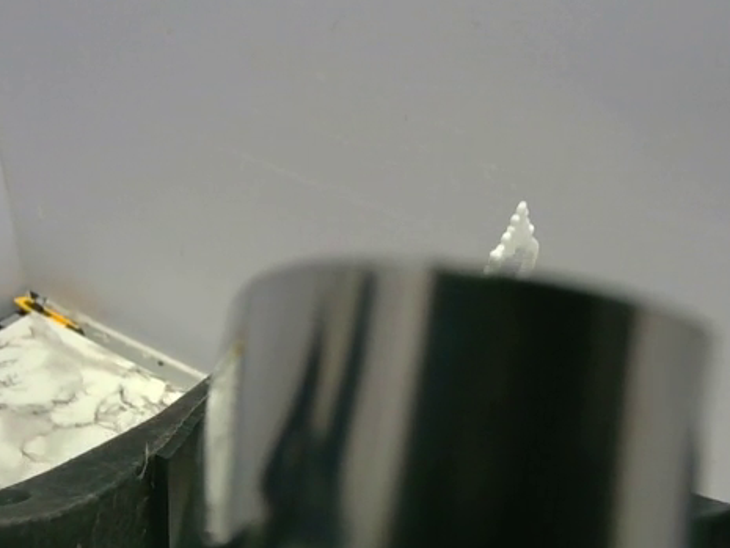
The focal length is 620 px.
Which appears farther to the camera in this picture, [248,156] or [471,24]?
[248,156]

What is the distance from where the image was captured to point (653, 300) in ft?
1.271

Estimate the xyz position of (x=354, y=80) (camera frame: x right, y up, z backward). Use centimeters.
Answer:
(-0.7, 12.8, -41.4)

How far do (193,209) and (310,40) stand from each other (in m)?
0.189

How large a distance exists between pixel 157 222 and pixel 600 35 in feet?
1.291

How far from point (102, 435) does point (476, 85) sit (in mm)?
421

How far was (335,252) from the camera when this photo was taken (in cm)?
48.5

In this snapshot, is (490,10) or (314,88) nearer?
(490,10)

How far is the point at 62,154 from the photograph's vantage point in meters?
0.574

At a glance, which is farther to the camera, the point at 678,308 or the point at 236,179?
the point at 236,179

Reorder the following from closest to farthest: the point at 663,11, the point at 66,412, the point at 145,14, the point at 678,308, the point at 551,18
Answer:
1. the point at 663,11
2. the point at 551,18
3. the point at 678,308
4. the point at 145,14
5. the point at 66,412

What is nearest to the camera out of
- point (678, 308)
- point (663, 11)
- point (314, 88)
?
point (663, 11)

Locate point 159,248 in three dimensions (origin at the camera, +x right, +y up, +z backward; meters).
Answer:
(-0.190, 0.023, -0.574)

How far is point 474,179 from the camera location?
407 mm

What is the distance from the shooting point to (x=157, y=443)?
0.357 ft

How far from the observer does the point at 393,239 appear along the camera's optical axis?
455 mm

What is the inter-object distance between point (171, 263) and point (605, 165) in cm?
38.8

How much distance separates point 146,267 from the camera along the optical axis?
593mm

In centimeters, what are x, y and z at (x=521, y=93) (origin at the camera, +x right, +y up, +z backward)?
(9.4, 10.8, -37.0)

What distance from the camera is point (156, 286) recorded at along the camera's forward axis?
1.967ft

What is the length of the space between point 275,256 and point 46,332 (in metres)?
0.285

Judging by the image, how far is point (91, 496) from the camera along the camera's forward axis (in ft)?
0.258

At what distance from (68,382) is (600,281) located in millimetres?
478
